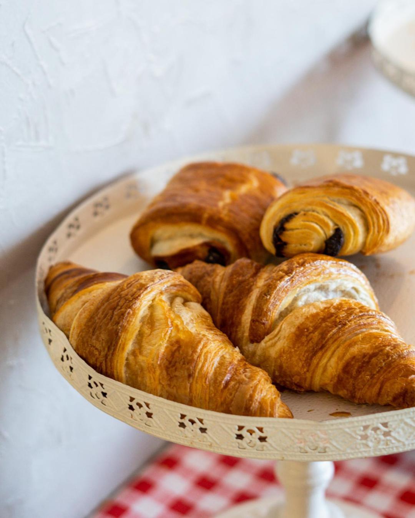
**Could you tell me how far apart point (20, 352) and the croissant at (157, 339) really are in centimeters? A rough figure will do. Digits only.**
17

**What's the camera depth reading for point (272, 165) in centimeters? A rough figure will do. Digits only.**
72

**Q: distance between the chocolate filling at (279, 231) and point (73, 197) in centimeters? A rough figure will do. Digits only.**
15

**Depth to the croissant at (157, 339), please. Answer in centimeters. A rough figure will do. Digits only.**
51

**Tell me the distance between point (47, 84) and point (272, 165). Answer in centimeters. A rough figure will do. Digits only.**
19

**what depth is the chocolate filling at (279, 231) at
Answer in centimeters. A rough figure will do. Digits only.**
58

